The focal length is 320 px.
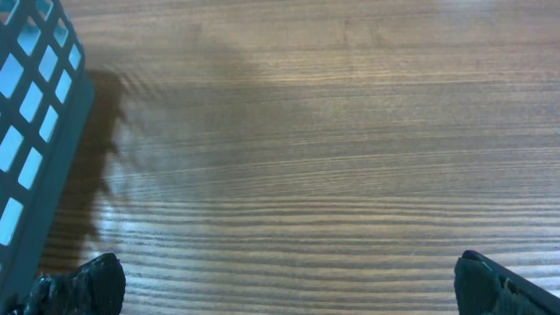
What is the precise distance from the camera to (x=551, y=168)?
25.8 cm

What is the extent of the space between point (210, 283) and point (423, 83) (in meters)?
0.264

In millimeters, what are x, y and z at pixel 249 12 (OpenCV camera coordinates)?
(-36, -173, 383)

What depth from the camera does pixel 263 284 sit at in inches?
8.70

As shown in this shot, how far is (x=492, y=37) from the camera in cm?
34.6

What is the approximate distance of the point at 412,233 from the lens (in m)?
0.235

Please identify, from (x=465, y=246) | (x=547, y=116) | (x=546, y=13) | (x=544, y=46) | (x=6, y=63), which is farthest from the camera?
(x=546, y=13)

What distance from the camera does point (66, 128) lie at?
25.9 cm

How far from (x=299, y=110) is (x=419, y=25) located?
188 millimetres

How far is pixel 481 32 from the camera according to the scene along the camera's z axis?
35.1 cm

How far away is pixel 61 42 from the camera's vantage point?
0.248m

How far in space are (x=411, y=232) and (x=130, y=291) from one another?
8.01 inches

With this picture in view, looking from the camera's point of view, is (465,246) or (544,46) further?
(544,46)

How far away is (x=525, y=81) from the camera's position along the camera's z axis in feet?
1.017

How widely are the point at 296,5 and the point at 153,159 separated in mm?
250

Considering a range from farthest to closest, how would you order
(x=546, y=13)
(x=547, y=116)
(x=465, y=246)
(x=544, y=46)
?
(x=546, y=13) > (x=544, y=46) > (x=547, y=116) > (x=465, y=246)

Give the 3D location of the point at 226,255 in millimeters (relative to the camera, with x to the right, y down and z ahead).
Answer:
(-38, 71, 232)

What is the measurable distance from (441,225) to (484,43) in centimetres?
22.9

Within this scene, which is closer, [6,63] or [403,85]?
[6,63]

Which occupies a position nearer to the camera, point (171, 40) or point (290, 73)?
point (290, 73)

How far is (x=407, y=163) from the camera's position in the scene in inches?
10.48

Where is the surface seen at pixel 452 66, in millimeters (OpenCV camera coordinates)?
(178, -94, 324)

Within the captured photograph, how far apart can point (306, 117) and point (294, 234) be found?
11.0 centimetres
